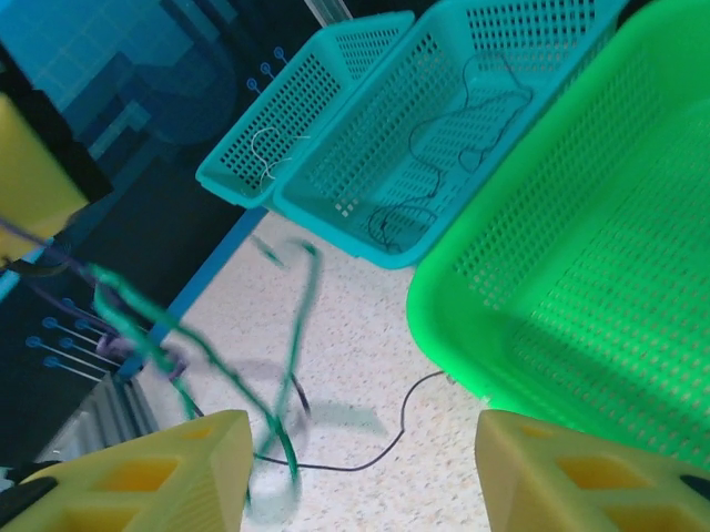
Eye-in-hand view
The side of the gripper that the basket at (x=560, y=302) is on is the right.
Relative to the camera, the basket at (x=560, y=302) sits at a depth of 14.0 inches.
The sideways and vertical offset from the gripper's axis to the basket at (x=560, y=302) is 6.5 inches right and 4.3 inches down.
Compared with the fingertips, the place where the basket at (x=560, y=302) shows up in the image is higher.
